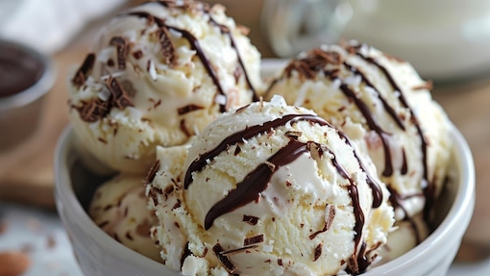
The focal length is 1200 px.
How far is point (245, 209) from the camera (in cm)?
28.1
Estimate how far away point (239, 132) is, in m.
0.289
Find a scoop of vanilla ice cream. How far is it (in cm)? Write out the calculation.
Position in the image: (268, 200)
Edges: (155, 206), (387, 196)
Size in the image = √((387 - 155)² + (206 - 196)²) = 232 px
True size ≈ 5.5 cm
Depth = focal length × true size / size in the image = 1200 × 5.5 / 232 = 28.4 cm
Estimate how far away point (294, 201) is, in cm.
28.2
